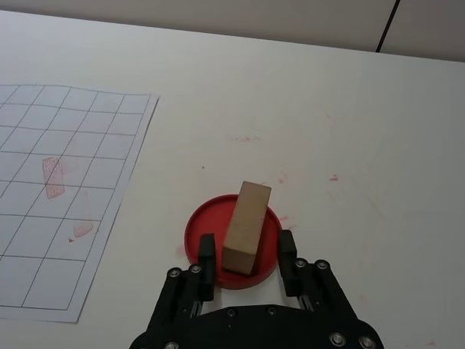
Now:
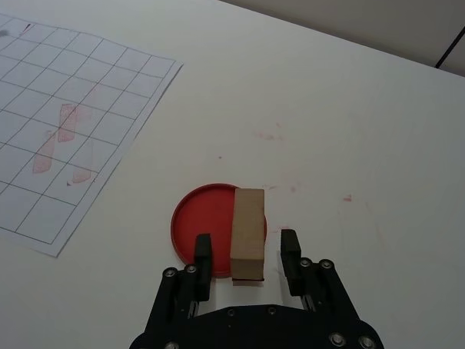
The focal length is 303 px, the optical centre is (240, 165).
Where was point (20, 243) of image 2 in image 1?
[31, 316]
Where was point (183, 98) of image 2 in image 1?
[168, 128]
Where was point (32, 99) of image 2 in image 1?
[8, 161]
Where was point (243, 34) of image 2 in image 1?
[208, 59]
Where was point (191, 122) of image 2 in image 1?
[183, 149]
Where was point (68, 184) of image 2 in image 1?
[70, 240]
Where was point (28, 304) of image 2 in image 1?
out of view
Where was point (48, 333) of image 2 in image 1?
out of view
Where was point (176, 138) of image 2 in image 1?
[172, 168]
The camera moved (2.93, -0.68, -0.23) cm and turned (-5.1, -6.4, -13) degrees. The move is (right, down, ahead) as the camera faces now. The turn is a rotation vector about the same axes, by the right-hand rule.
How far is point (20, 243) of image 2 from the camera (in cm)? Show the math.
Same point in image 1: (31, 316)
Lens distortion: small
Without the rotation = (31, 316) rotated by (5.1, 6.4, 13) degrees = (61, 233)
Parallax in x = 61 - 20 = 41 px
Pixels from centre = 61 - 240 = -179 px
Depth = (focal length * move right - pixels from centre * move ahead) / parallax = (303 * 2.93 - (-179) * (-0.23)) / 41 = (887.79 - 41.17) / 41 = 846.62 / 41 = 20.6 cm
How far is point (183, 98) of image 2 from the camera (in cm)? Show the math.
Same point in image 1: (168, 128)
Lens distortion: small
Without the rotation = (168, 128) rotated by (5.1, 6.4, 13) degrees = (215, 90)
Parallax in x = 215 - 183 = 32 px
Pixels from centre = 215 - 240 = -25 px
Depth = (focal length * move right - pixels from centre * move ahead) / parallax = (303 * 2.93 - (-25) * (-0.23)) / 32 = (887.79 - 5.75) / 32 = 882.04 / 32 = 27.6 cm
